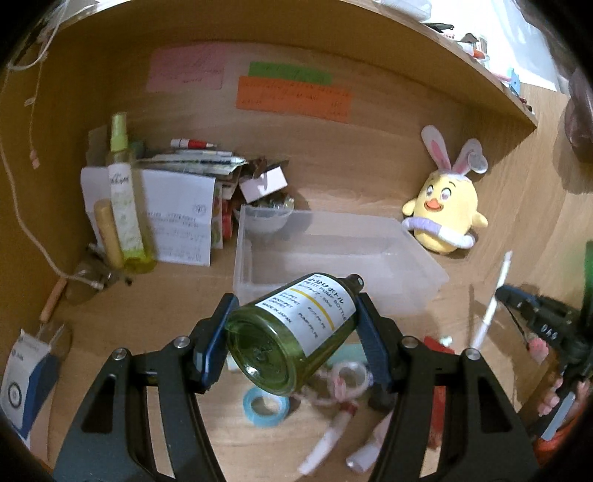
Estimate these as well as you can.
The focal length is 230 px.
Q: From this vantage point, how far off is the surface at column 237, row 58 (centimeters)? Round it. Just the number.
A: 29
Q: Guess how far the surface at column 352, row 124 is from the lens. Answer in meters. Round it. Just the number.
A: 0.39
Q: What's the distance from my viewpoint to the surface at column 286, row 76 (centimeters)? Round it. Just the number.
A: 32
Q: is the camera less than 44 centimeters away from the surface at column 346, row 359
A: yes
